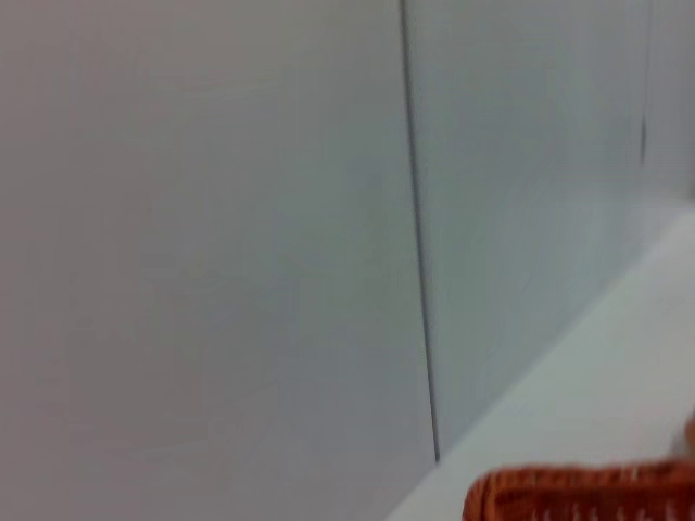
How far does the camera sit from point (647, 294)? (Unit: cm) 81
Is point (253, 455) or is point (20, 286) the farther one from the camera? point (253, 455)
How far does the camera sit from point (339, 373)? (Unit: cm) 41
What is the distance between the camera and point (140, 193)? (Unit: cm) 27
